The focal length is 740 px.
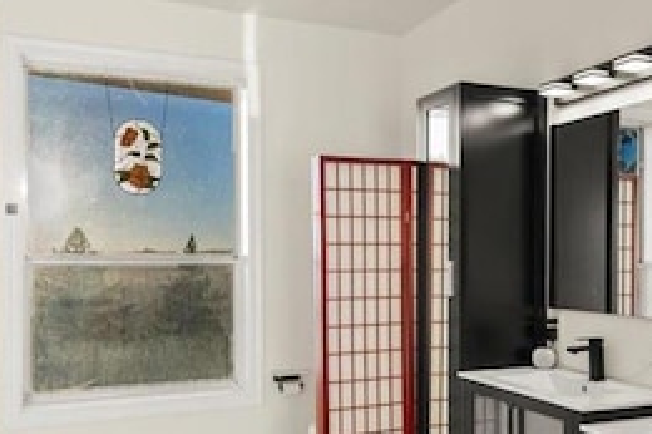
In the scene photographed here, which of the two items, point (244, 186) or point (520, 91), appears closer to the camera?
point (520, 91)

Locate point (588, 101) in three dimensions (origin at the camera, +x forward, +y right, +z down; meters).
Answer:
(3.38, 1.20, -0.52)

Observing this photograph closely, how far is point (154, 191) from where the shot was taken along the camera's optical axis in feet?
14.8

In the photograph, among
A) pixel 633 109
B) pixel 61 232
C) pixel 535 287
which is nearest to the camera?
pixel 633 109

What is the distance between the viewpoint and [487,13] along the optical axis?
13.7 feet

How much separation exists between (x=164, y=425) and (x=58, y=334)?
81 centimetres

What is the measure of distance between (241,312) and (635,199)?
2503mm

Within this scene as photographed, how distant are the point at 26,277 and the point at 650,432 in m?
3.29

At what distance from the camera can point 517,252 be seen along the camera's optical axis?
3.64 m

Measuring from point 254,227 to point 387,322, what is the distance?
1.22m

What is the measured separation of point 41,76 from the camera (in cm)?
430

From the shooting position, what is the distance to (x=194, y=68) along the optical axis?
4581 mm

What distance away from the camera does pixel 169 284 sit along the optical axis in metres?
4.53

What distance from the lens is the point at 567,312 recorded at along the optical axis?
3.45 m

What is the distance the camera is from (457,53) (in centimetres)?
446

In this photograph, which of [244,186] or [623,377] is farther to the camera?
[244,186]

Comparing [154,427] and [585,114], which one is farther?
[154,427]

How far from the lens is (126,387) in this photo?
4.36m

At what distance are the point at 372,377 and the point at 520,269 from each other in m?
0.93

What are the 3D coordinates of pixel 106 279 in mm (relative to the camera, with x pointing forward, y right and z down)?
(4378, -1284, 381)

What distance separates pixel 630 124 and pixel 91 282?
3.02 meters

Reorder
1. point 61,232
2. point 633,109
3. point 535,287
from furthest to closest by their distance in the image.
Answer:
point 61,232 → point 535,287 → point 633,109

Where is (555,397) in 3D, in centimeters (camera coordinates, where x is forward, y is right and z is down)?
(284, 91, 72)
